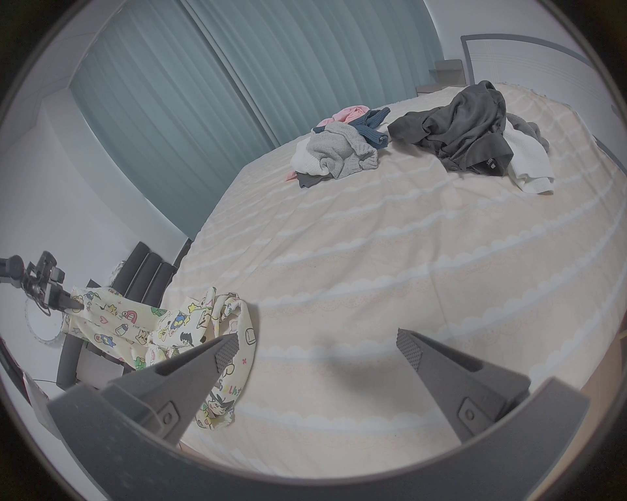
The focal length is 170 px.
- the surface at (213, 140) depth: 122.0 cm
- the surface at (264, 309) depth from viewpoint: 24.9 cm
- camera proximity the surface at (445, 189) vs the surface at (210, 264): the surface at (445, 189)
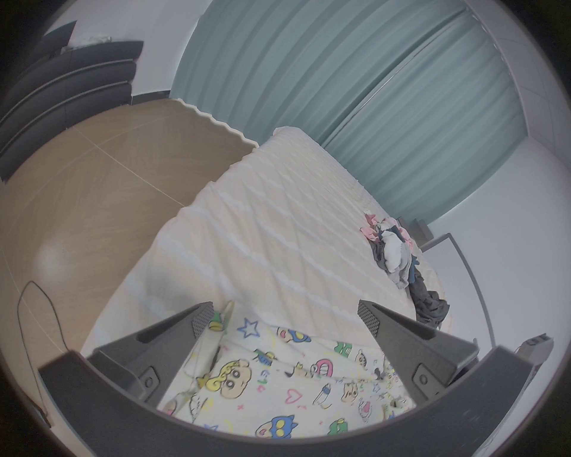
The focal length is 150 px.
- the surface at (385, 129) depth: 105.7 cm
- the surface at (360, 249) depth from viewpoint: 50.7 cm
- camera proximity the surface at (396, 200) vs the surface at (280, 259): the surface at (280, 259)
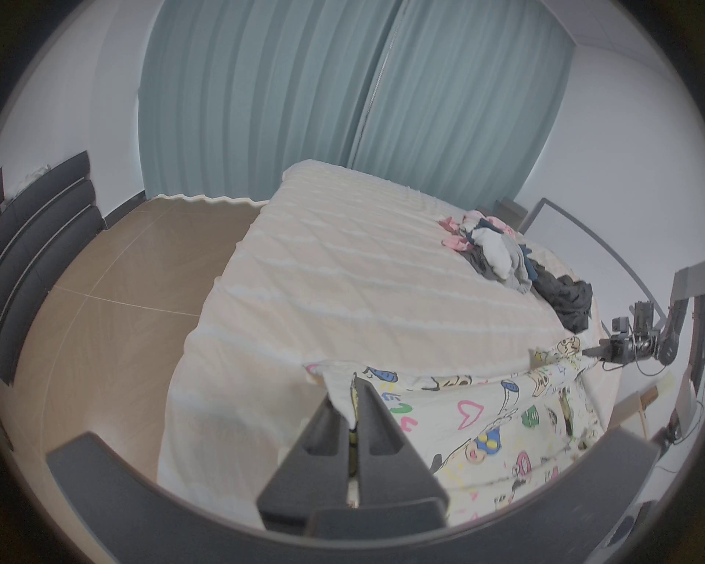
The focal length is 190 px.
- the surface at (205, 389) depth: 13.3 cm
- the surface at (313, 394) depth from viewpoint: 16.2 cm
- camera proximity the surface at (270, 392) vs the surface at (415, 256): the surface at (270, 392)
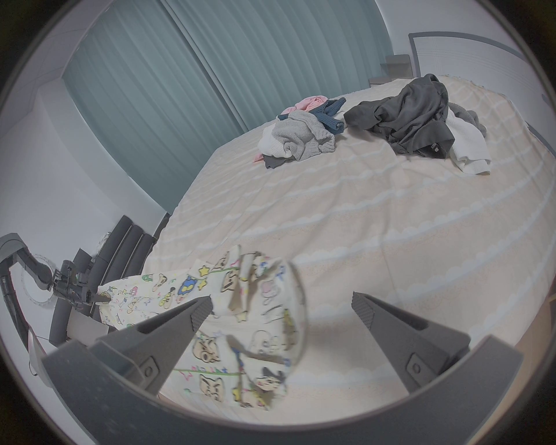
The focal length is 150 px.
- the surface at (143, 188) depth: 157.0 cm
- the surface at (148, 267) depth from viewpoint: 42.5 cm
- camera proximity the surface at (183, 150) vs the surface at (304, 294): the surface at (304, 294)
